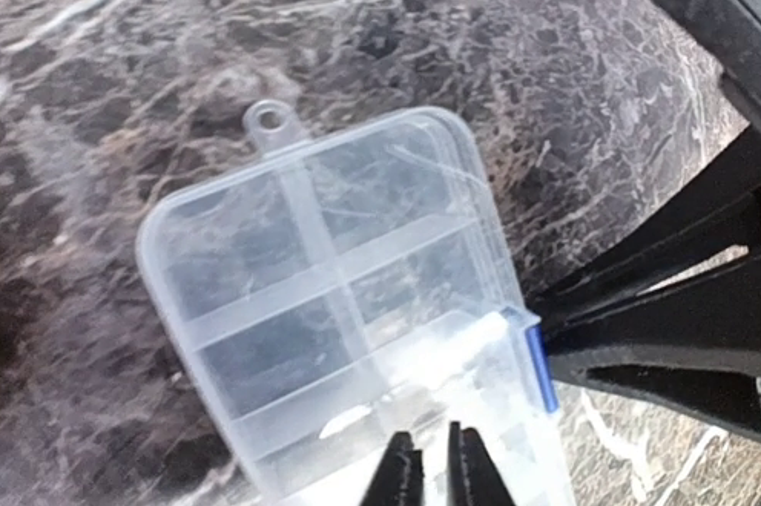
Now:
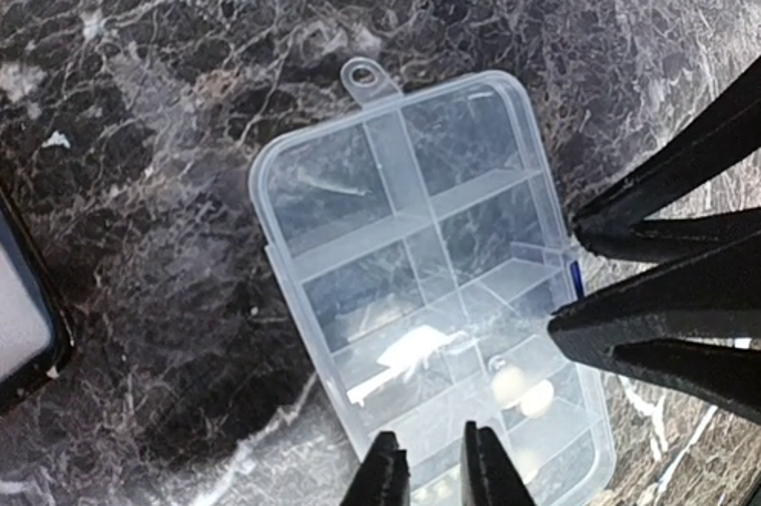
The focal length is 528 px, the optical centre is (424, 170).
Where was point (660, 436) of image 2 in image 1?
[643, 476]
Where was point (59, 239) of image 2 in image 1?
out of view
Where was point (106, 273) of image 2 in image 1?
[28, 341]
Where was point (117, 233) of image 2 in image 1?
[34, 302]
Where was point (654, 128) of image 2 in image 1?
[627, 153]
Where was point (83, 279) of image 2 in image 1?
[6, 346]
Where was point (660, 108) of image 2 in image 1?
[634, 130]
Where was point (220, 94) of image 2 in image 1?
[125, 155]
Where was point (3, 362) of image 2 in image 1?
out of view
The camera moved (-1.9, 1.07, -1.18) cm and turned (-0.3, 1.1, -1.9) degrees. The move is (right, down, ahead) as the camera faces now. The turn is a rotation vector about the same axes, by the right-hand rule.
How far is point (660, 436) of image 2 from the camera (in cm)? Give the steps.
Match in image 1: (643, 476)
Lens distortion: too large to triangulate
Depth by eye: about 17.9 cm
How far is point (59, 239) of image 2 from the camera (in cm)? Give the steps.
Match in image 1: out of view, so can't triangulate
Depth by eye: about 9.0 cm
